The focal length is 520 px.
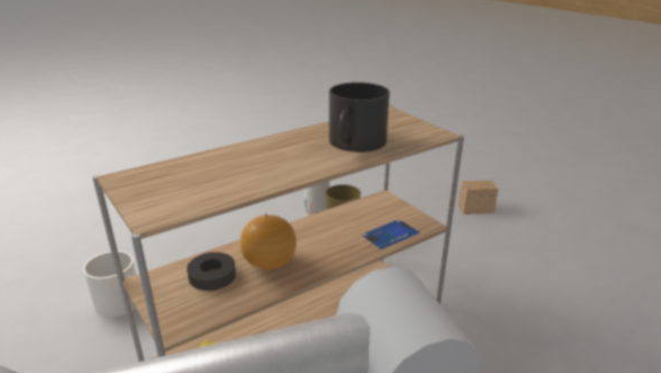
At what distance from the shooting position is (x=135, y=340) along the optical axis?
794 millimetres

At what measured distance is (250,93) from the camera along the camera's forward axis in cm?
207.1

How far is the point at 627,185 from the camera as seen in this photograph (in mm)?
1383

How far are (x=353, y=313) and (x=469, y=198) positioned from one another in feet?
2.69

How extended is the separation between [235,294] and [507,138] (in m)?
1.23

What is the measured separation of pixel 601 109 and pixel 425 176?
94.4 centimetres

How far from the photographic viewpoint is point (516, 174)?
4.726ft

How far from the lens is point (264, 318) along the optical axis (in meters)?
0.91

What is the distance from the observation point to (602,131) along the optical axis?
1.73 meters

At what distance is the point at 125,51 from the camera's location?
265.5 centimetres

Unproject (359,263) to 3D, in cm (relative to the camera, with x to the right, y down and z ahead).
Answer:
(4.4, 11.8, 78.0)

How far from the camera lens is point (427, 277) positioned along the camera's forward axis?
1.03 metres

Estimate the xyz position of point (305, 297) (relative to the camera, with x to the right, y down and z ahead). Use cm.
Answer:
(-4.7, 20.8, 96.2)

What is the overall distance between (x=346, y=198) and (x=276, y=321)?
0.35 meters
